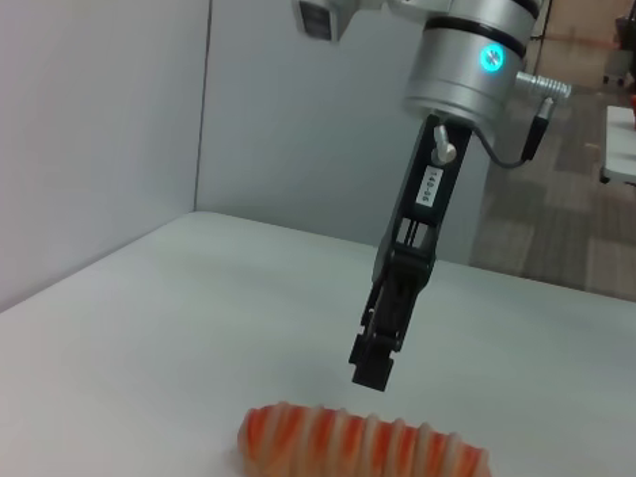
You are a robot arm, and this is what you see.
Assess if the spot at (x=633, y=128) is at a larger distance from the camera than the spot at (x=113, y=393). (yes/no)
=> yes
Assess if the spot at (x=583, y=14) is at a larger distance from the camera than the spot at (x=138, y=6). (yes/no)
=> yes
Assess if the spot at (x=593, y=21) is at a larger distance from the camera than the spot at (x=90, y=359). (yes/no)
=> yes
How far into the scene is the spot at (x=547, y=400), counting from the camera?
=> ~580 millimeters
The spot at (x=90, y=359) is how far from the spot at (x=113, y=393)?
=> ~48 millimeters
